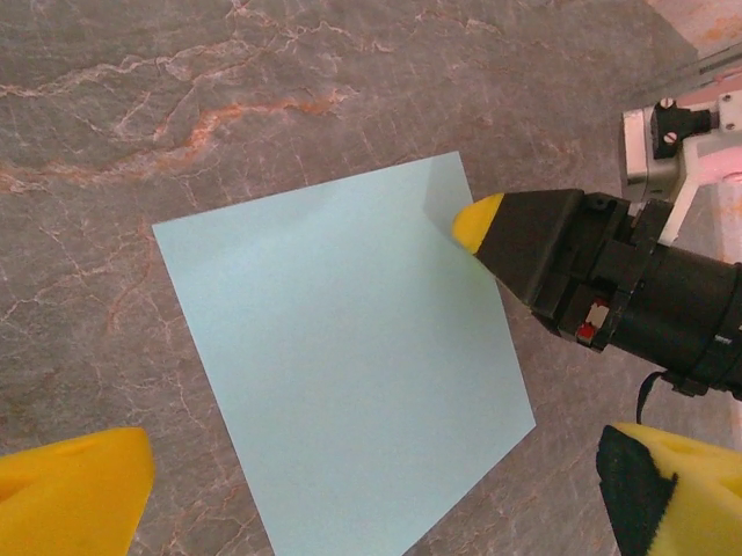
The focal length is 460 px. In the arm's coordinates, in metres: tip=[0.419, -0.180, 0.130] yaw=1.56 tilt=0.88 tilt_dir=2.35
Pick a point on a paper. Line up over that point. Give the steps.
Paper: pixel (351, 335)
Spot straight below the gripper: (191, 396)
Gap right in the picture ~ 0.079 m
Gap up in the picture ~ 0.024 m
Picture right, in the arm's axes = (cos(yaw), sin(yaw)) = (cos(1.56), sin(1.56)) = (0.011, 1.000)
Picture up, in the arm's axes = (-sin(yaw), cos(yaw)) = (-1.000, 0.011)
Move = gap right * picture right + gap up * picture up = 0.079 * (0.011, 1.000) + 0.024 * (-1.000, 0.011) = (-0.023, 0.079) m
Goal = tip + move = (0.419, -0.180) + (-0.023, 0.079) = (0.396, -0.101) m
Length of the move = sqrt((-0.023)**2 + 0.079**2) = 0.082 m
Already lined up (within 0.02 m)? 0.082 >= 0.02, so no
